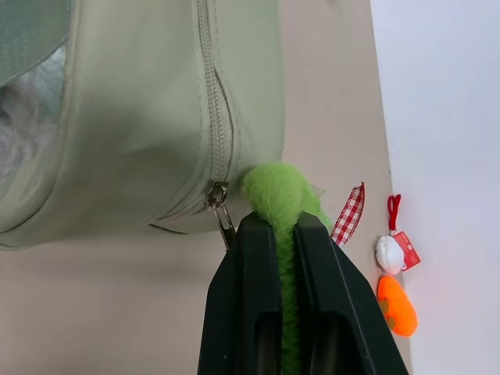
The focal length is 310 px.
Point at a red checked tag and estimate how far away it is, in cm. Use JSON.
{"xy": [412, 259], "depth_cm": 56.1}
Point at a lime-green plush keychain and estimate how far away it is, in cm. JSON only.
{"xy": [278, 191], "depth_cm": 8.3}
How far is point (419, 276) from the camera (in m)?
0.575
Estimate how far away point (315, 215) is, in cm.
9.1
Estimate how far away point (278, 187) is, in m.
0.084
